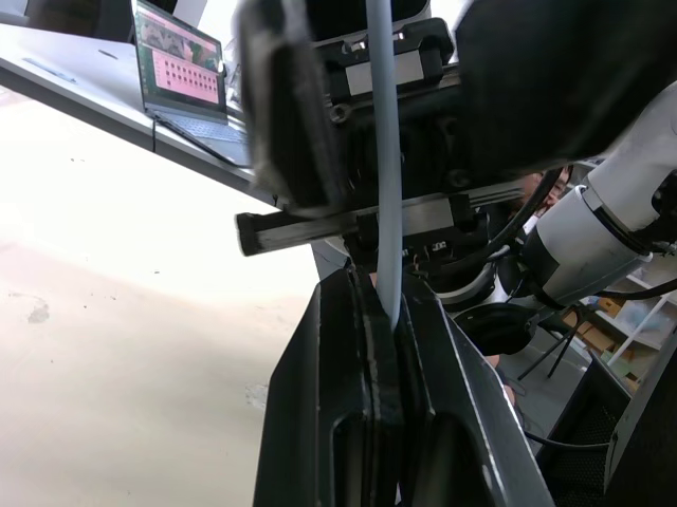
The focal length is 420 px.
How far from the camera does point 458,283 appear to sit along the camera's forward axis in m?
0.276

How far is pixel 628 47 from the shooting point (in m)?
0.087

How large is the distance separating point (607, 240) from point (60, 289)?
0.338 metres

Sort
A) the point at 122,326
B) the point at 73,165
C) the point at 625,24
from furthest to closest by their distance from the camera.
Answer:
1. the point at 73,165
2. the point at 122,326
3. the point at 625,24

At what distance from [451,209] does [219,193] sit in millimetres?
518

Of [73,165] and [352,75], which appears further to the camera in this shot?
[73,165]

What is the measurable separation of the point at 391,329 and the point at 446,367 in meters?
0.011

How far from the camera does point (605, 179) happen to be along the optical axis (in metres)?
0.236

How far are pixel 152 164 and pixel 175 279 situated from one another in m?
0.286

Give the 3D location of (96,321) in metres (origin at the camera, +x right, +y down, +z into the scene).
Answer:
(-0.142, 0.042, 0.250)

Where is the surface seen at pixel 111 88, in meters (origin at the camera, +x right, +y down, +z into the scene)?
(-0.474, -0.363, 0.890)

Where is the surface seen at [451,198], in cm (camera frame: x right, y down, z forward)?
(3.3, -1.5, 10.8)

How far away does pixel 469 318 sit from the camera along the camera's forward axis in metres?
0.289

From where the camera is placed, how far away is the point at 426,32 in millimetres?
100

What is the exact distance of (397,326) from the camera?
7.0 centimetres

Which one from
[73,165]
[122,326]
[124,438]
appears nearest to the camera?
[124,438]

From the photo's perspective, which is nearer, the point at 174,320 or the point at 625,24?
the point at 625,24

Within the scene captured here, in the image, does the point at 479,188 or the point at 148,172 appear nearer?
the point at 479,188

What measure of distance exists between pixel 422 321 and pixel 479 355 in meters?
0.011

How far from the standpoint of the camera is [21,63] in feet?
2.441

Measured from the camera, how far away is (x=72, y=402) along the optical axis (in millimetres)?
195

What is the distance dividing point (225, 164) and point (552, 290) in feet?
2.222

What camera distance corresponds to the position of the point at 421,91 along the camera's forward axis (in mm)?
102
